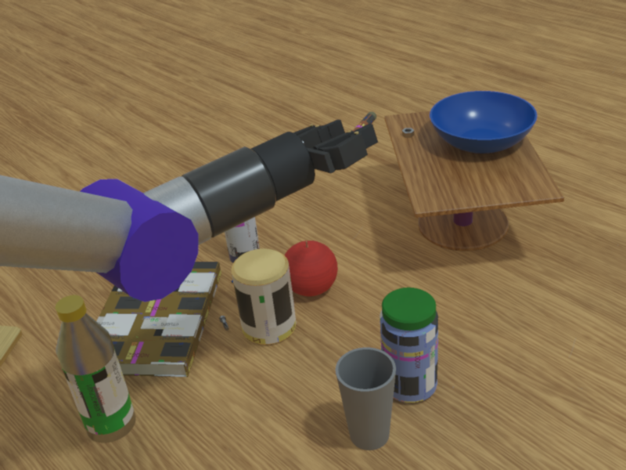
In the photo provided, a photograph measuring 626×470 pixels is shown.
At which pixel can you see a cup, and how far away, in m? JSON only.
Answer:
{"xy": [370, 403], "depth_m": 0.825}

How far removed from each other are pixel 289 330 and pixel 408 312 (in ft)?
0.725

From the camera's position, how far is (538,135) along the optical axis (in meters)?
1.423

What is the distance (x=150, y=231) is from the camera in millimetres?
704

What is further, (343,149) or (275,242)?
(275,242)

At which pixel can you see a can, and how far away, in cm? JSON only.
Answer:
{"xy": [264, 296], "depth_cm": 98.2}

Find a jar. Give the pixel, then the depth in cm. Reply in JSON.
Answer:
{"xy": [411, 341], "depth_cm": 86.8}

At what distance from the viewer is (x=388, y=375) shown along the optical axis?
0.859 meters

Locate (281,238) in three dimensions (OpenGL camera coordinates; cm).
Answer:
(-5.0, -0.6, -122.9)

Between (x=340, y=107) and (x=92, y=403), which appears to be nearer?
(x=92, y=403)

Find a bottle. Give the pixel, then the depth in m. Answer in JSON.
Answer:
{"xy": [93, 373], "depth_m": 0.859}

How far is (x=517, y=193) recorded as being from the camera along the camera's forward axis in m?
1.043

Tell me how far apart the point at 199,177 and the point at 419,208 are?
1.234 ft

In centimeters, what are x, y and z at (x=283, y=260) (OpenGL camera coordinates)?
(-3.8, -3.3, -100.1)

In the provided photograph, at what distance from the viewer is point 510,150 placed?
1136 millimetres

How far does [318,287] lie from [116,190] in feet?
1.310

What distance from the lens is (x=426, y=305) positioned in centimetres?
87.3

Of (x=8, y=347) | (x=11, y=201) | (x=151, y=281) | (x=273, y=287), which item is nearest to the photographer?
(x=11, y=201)

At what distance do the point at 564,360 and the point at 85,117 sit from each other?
1113 millimetres

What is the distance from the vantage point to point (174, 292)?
43.50 inches

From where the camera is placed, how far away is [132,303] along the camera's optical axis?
1093 millimetres
